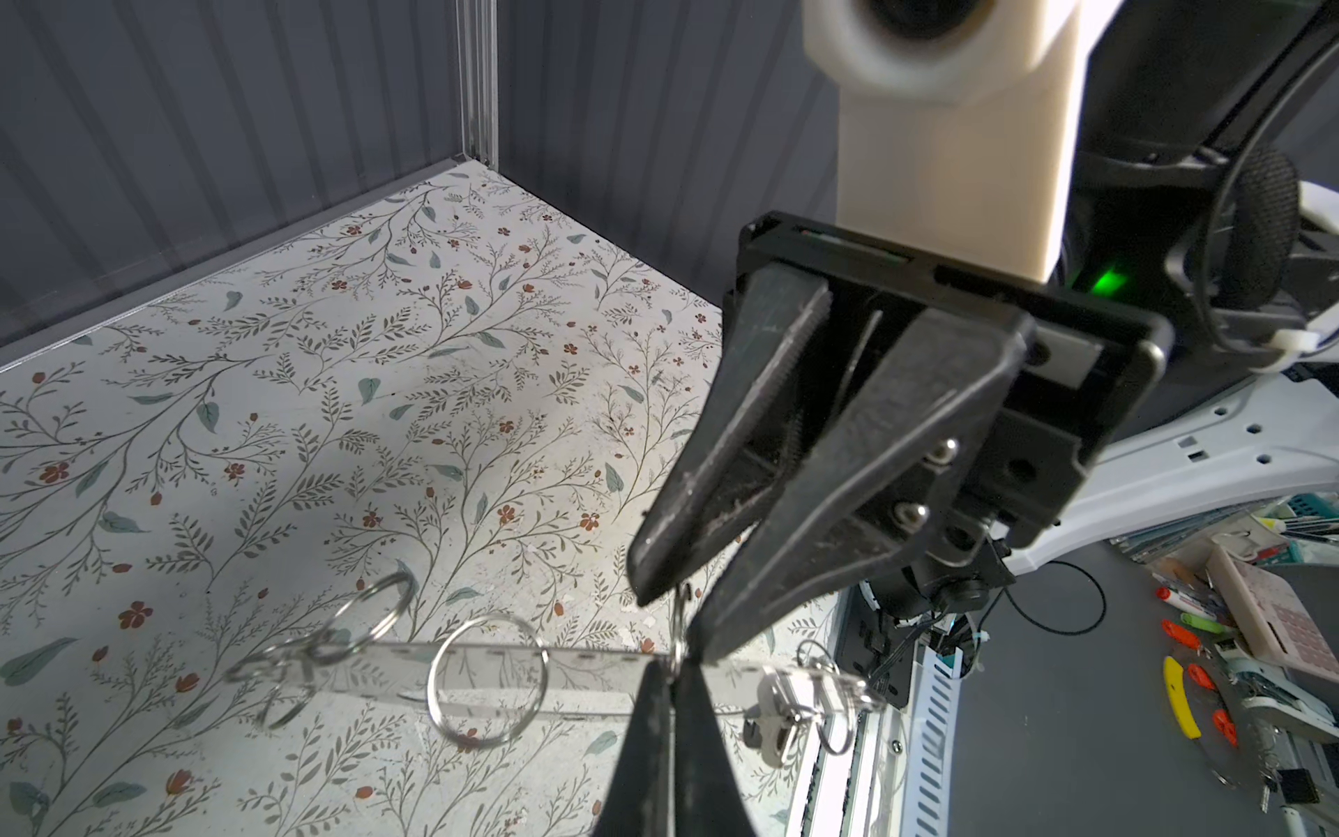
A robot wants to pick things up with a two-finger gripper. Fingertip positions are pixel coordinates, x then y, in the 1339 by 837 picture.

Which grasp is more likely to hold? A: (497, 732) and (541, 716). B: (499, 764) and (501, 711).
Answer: B

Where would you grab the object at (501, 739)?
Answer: [[456, 771], [476, 716]]

